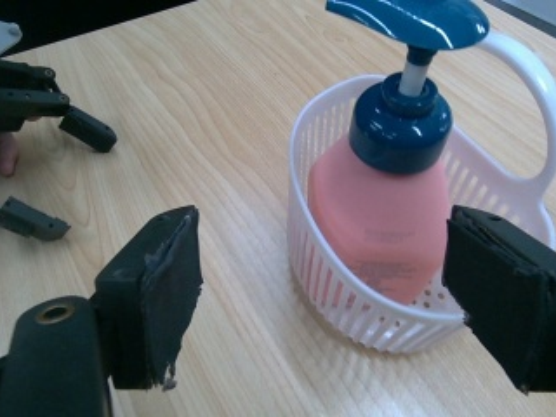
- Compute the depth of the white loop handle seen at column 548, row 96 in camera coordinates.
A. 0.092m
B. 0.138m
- B
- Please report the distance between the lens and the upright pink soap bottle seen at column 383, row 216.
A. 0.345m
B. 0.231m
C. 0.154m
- C
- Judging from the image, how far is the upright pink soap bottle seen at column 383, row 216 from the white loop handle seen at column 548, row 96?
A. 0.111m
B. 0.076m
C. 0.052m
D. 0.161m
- B
